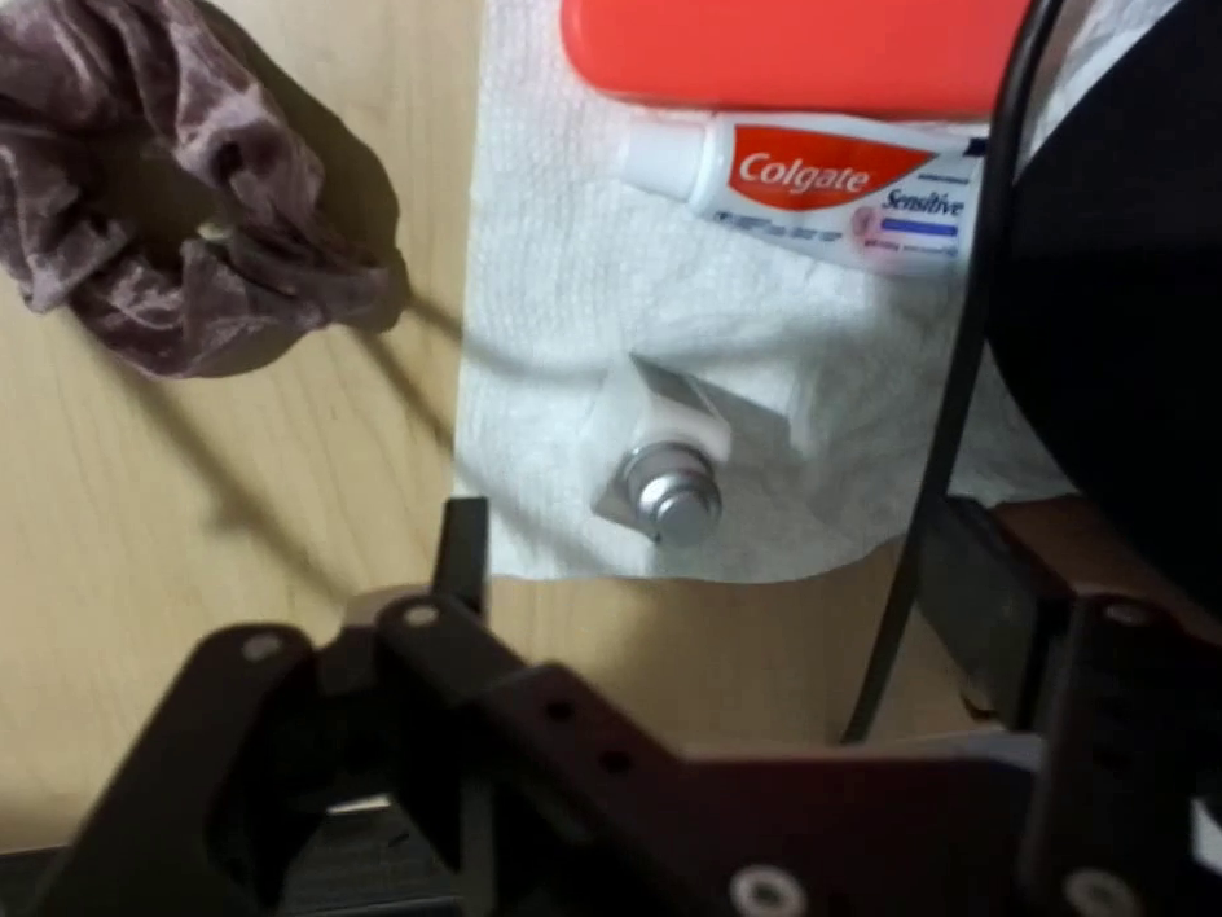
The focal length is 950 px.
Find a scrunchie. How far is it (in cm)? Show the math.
Position in the image: (93, 60)
Edges: (3, 265), (271, 101)
Size in pixels = √((271 − 3)² + (265 − 101)²) = 314 px
Real size ≈ 6.9 cm
Depth = focal length × real size / size in pixels = 950 × 6.9 / 314 = 20.9 cm
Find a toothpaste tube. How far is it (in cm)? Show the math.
Position in the image: (852, 189)
Edges: (787, 246), (811, 114)
Size in pixels = √((811 − 787)² + (246 − 114)²) = 134 px
Real size ≈ 3.2 cm
Depth = focal length × real size / size in pixels = 950 × 3.2 / 134 = 22.7 cm
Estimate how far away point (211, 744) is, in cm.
9.5
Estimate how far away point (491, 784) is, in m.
0.09
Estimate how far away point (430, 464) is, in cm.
26.7
